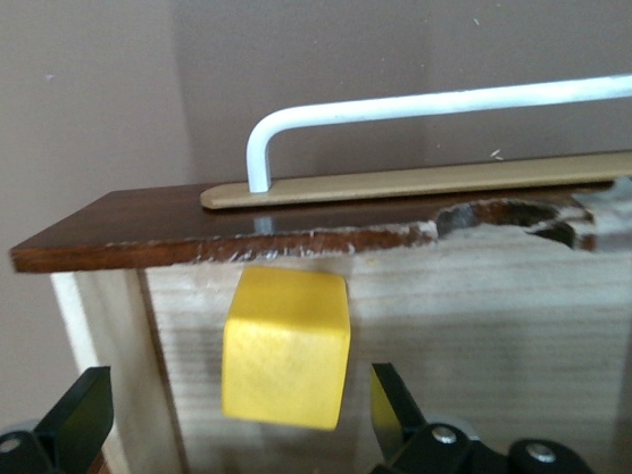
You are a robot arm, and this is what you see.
If the end effector should aim straight at the white bar located at (613, 85), what in-plane move is needed, in mm? A rough figure will do. Reply in plain English. -> Translate 119 mm right and 102 mm up.
What would it take, sideways and vertically, for the arm to point at the block, in mm? A rough figure will do. Reply in plain English. -> That's 17 mm right and 15 mm up.
distance camera the block
In mm, please. A rough figure will do. Reply in plain English. -> The block sits about 162 mm away.
